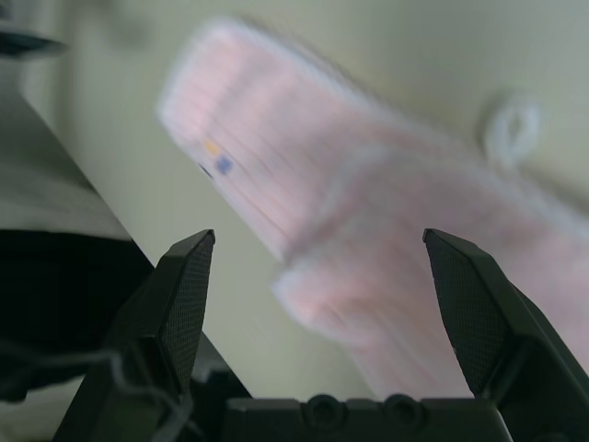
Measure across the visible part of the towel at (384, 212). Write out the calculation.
Actual size ≈ 14.5 cm
Opposite edges: (315, 331), (433, 131)
Apparent size = √((433 - 315)² + (331 - 131)²) = 232 px
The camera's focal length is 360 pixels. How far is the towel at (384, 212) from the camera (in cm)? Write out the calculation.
Distance from the camera = focal length × actual size / apparent size = 360 × 14.5 / 232 = 22.5 cm
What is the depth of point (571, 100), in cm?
15.8
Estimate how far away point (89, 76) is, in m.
0.43
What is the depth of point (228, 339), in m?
0.29
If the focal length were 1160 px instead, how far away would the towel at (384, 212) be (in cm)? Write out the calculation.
Distance from the camera = focal length × actual size / apparent size = 1160 × 14.5 / 232 = 72.5 cm
